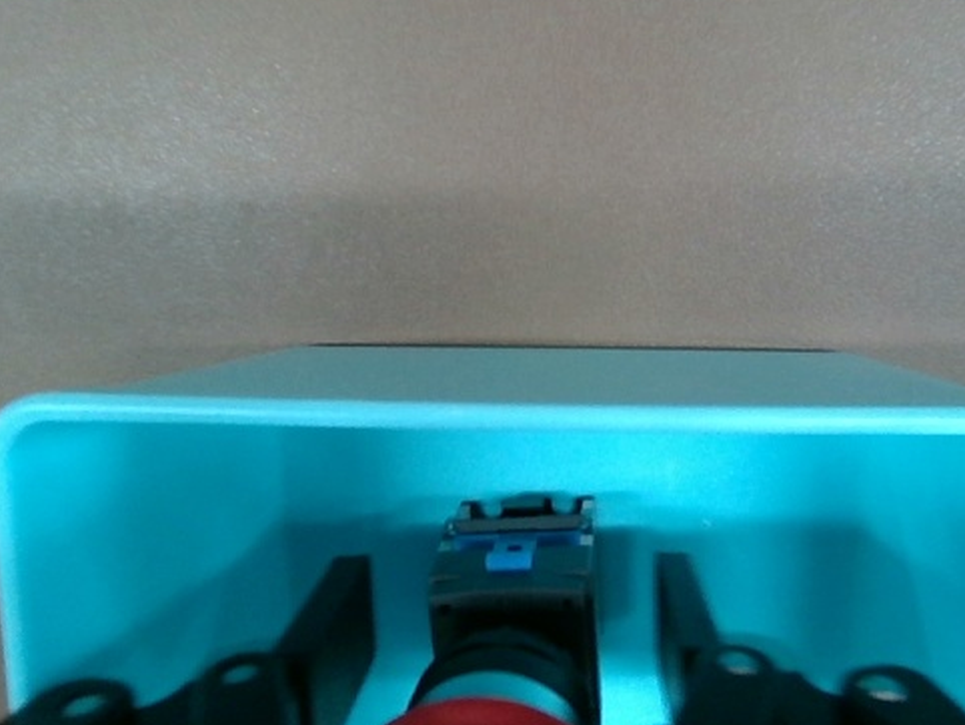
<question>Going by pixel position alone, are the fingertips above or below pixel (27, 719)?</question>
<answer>Above</answer>
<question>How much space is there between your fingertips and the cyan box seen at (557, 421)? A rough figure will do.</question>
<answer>About 0.09 m</answer>
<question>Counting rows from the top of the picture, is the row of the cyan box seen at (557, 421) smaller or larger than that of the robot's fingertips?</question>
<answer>Smaller</answer>
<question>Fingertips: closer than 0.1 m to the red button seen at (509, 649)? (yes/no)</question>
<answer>Yes</answer>
